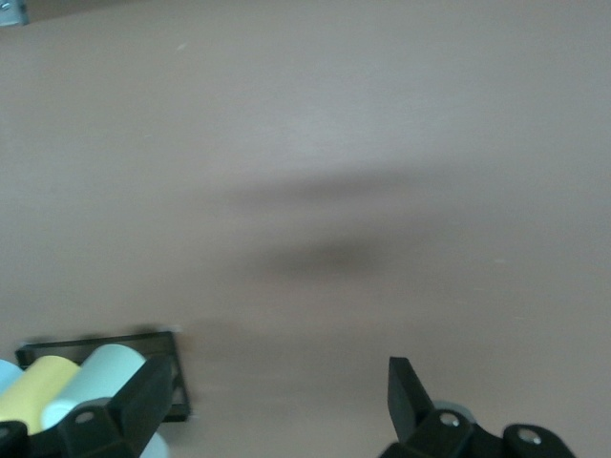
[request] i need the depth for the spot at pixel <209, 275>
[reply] Maybe 476 mm.
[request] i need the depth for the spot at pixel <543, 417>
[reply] Maybe 481 mm.
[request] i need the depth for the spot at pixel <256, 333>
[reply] Maybe 488 mm.
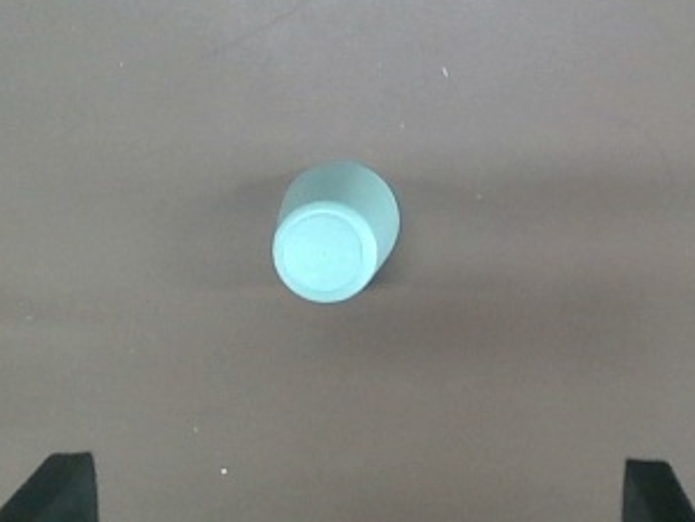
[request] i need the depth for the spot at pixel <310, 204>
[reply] Maybe 484 mm.
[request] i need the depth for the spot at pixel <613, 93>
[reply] Maybe 530 mm.
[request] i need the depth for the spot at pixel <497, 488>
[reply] Maybe 605 mm.
